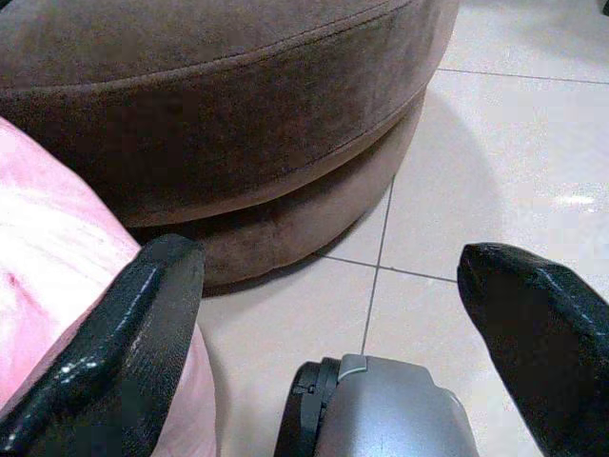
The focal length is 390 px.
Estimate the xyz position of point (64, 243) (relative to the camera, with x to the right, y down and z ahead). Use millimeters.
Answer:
(-123, 10, 197)

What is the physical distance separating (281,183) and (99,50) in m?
0.184

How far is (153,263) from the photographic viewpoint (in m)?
0.074

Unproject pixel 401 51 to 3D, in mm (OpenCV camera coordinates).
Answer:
(92, -163, 364)

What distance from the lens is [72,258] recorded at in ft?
0.629

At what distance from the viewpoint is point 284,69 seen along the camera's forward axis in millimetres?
287

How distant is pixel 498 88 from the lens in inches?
31.45

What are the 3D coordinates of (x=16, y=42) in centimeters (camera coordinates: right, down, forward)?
(-18.4, -11.6, 24.6)

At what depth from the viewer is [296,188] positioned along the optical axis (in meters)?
0.401

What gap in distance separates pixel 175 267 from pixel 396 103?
391mm

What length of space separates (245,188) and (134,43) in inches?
5.85

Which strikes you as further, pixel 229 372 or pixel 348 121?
pixel 229 372

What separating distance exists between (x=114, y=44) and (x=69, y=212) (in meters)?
0.113

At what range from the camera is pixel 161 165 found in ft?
0.999

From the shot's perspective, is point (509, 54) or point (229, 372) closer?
point (229, 372)

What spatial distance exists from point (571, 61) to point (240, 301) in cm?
87.9

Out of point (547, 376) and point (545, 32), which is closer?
point (547, 376)

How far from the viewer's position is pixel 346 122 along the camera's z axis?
36.6 cm

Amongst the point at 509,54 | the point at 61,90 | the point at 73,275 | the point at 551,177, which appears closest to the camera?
the point at 73,275

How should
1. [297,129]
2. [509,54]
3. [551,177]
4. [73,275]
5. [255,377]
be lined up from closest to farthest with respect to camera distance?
[73,275] → [297,129] → [255,377] → [551,177] → [509,54]

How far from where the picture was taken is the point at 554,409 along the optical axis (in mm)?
70

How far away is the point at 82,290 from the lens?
0.180 meters

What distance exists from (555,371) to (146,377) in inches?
2.87
